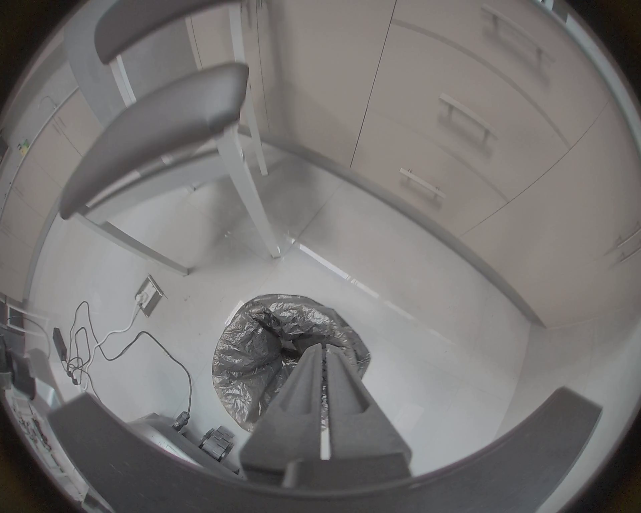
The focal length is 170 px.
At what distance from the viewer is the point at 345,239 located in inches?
23.41

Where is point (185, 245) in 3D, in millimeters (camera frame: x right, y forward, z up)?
(-499, 537, 44)

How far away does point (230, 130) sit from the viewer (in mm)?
160

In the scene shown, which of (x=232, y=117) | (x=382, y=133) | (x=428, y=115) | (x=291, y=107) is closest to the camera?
(x=232, y=117)

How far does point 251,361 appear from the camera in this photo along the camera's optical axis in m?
0.250

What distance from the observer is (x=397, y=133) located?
369 mm

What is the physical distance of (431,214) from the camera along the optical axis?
51.3 centimetres

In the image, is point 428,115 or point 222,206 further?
point 222,206

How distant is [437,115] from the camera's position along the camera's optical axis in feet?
0.890

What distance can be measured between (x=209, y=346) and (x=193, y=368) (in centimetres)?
10.2

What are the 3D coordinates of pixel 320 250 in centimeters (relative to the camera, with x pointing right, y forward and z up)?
(0.2, 57.3, 2.2)

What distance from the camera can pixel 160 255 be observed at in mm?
380

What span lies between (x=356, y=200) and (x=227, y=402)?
2.305ft

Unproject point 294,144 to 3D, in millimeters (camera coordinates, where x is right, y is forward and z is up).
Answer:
(-110, 665, 488)

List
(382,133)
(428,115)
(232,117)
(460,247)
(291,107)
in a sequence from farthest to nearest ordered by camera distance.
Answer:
1. (460,247)
2. (291,107)
3. (382,133)
4. (428,115)
5. (232,117)

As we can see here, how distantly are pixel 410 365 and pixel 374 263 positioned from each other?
1.179ft

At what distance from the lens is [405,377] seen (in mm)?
449

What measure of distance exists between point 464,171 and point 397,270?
1.215 ft

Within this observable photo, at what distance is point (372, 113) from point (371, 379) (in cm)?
74.8

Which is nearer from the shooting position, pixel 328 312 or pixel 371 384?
pixel 328 312

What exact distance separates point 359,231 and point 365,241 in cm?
4.5

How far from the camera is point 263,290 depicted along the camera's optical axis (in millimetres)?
514

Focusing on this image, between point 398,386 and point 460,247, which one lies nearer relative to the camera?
point 398,386
